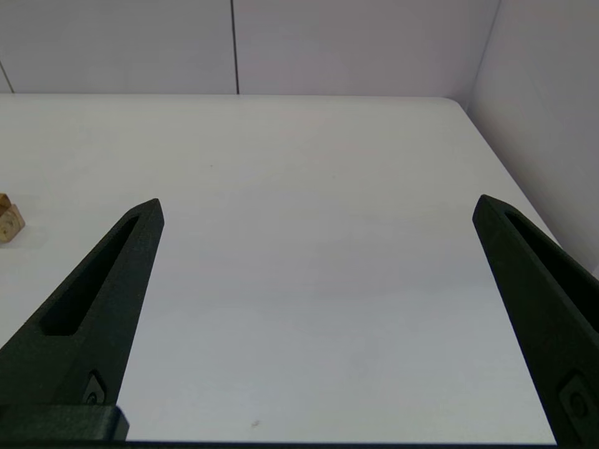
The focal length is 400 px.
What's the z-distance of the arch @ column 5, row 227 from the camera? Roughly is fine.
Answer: The camera is 39 cm from the arch @ column 5, row 227.
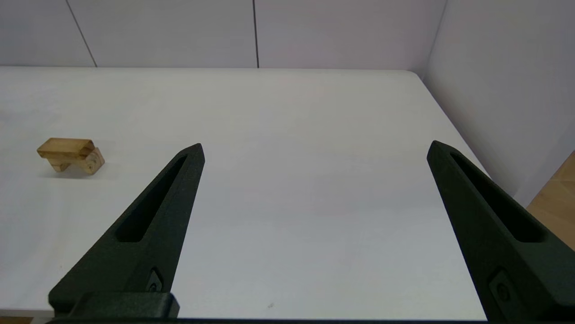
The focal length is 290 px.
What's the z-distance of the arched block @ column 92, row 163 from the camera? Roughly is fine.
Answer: The camera is 41 cm from the arched block @ column 92, row 163.
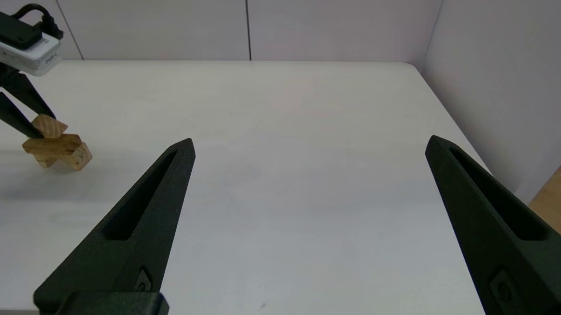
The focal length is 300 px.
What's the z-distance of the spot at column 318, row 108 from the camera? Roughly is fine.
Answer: The camera is 54 cm from the spot at column 318, row 108.
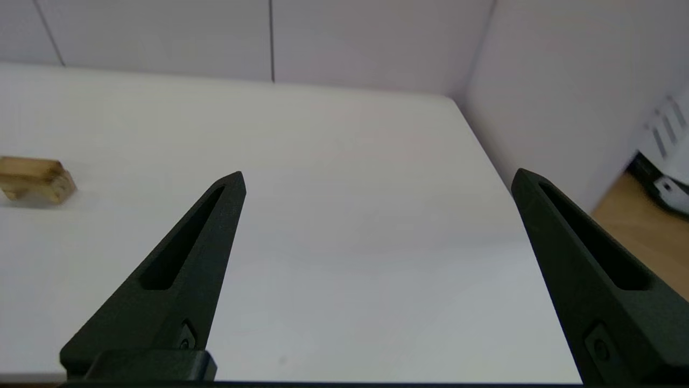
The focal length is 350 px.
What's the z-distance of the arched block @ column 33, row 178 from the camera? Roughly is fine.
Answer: The camera is 37 cm from the arched block @ column 33, row 178.
